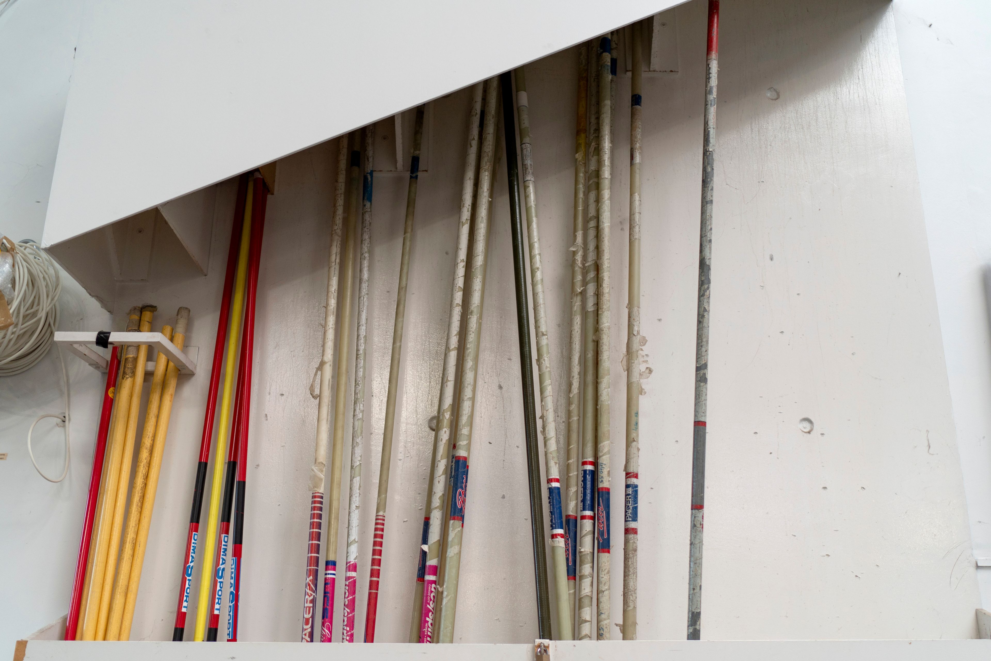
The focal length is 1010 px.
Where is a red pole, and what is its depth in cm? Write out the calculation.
Location: (247, 406)
Opposite edges: (231, 640), (259, 176)
Apparent span = √((259 - 231)² + (640 - 176)²) = 465 px
Real span ≈ 180.9 cm
Distance = focal length × real span / apparent span = 1010 × 180.9 / 465 = 392.9 cm
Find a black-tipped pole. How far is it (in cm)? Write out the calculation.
Location: (527, 357)
Opposite edges: (508, 71), (547, 638)
Apparent span = √((547 - 508)² + (638 - 71)²) = 568 px
Real span ≈ 215.4 cm
Distance = focal length × real span / apparent span = 1010 × 215.4 / 568 = 383.0 cm
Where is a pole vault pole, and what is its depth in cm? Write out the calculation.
Location: (632, 350)
Opposite edges: (627, 637), (637, 23)
Apparent span = √((637 - 627)² + (637 - 23)²) = 614 px
Real span ≈ 233.6 cm
Distance = focal length × real span / apparent span = 1010 × 233.6 / 614 = 384.3 cm
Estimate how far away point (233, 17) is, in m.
3.634
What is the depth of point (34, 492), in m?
3.988
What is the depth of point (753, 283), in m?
4.237
